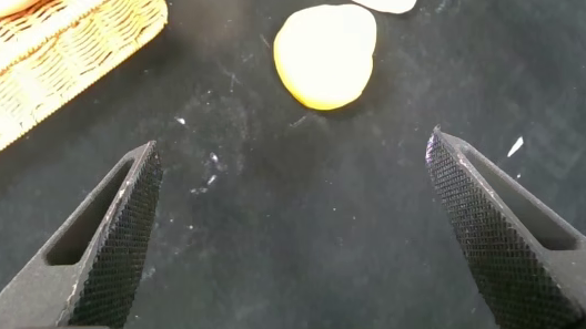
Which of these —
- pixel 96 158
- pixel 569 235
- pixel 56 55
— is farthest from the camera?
pixel 96 158

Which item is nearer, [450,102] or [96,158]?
[96,158]

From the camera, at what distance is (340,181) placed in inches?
10.41

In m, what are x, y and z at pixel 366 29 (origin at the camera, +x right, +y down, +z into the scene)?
(0.050, -0.093, 0.248)

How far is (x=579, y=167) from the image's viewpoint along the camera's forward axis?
0.306 metres

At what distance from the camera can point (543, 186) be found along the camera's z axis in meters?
0.295

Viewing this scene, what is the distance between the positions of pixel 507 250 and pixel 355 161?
0.186m

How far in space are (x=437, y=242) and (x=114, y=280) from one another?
0.779 feet

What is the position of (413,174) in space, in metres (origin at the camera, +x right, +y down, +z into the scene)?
(0.090, 0.007, 0.277)

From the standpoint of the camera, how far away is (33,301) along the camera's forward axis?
0.198 ft

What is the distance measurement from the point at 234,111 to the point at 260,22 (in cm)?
8.3

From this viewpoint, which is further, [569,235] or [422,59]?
[422,59]

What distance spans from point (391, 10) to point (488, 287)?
27.1 cm

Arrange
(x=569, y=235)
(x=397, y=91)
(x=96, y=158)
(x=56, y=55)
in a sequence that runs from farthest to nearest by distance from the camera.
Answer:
(x=397, y=91)
(x=96, y=158)
(x=56, y=55)
(x=569, y=235)

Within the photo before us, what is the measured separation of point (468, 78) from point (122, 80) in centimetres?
28.0

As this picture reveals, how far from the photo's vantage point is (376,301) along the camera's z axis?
0.802 ft

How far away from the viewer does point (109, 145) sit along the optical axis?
0.240 metres

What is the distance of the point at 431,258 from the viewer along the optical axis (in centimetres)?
26.0

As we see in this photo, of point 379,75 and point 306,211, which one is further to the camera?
point 379,75

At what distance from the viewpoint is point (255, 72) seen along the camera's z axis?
27.7cm

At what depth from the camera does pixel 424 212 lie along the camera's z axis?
0.884 feet

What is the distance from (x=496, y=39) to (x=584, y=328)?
1.060 ft

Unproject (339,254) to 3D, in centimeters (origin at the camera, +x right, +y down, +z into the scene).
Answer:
(3.1, 6.1, 24.9)
